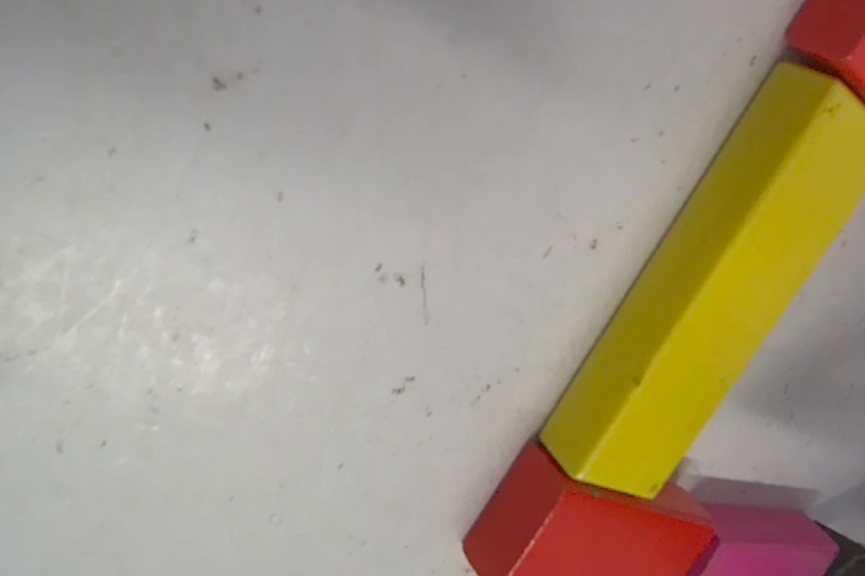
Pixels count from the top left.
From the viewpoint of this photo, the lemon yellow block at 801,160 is 155 millimeters away.
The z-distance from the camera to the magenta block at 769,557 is 222 millimeters.
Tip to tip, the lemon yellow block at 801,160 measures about 89 millimeters.
